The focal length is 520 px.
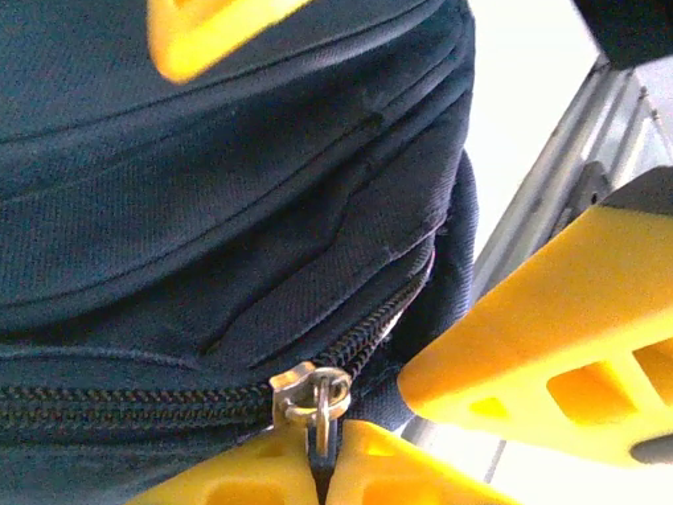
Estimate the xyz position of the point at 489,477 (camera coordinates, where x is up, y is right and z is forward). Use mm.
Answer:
(-116, 79, 267)

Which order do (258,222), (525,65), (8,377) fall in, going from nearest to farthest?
(8,377) → (258,222) → (525,65)

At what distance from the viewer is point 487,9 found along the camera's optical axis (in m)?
0.374

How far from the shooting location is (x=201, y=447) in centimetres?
8.2

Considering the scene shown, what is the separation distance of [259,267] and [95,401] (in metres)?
0.050

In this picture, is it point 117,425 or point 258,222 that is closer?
point 117,425

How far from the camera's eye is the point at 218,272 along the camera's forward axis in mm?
114

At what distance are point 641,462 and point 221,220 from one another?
8.9 centimetres

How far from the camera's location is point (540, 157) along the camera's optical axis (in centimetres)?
38.5

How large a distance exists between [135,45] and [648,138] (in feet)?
1.895

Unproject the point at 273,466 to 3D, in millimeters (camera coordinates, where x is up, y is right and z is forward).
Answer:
(-31, -9, 74)

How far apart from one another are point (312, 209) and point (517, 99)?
297 millimetres

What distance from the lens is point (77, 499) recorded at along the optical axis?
8.4 centimetres

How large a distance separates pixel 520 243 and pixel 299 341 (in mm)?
272

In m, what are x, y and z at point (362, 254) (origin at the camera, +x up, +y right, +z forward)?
(0.000, 0.006, 0.114)

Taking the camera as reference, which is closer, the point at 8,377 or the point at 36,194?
the point at 8,377

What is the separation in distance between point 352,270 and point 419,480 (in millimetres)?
49

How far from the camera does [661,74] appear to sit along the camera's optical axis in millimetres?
559

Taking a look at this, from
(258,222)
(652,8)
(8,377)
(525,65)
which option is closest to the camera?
(8,377)

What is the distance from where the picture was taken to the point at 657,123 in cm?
57.4

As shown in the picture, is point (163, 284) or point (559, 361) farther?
point (163, 284)

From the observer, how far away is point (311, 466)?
0.074m

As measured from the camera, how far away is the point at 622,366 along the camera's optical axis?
0.076 m
